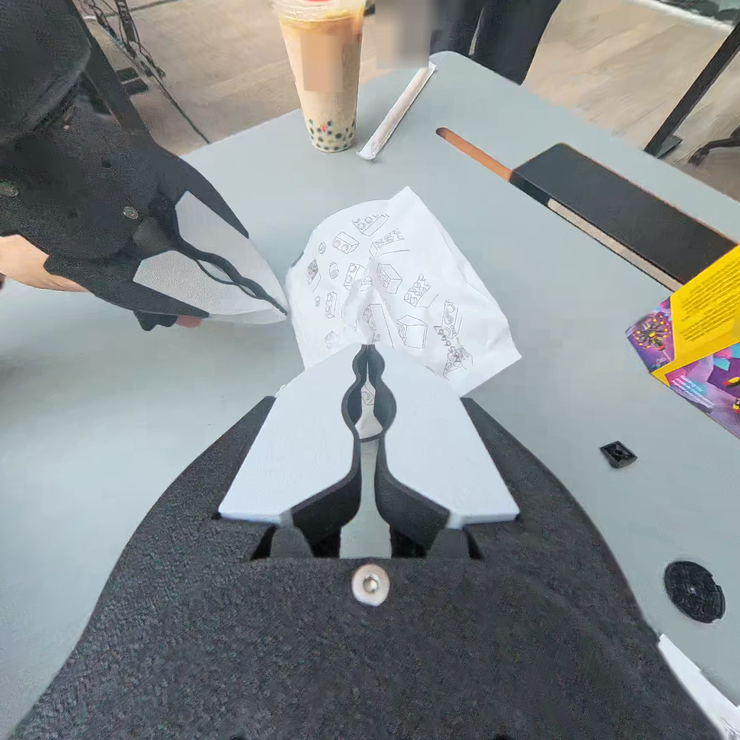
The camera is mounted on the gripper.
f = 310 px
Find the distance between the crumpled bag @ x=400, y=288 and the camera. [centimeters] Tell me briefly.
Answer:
Depth: 16.6 cm.
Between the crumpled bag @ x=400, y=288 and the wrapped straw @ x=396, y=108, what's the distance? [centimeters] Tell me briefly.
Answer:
roughly 38.6 cm
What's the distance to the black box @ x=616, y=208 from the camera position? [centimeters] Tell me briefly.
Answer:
Somewhere near 34.5 cm.
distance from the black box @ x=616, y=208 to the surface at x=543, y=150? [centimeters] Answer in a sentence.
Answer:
It comes to 12.0 cm.
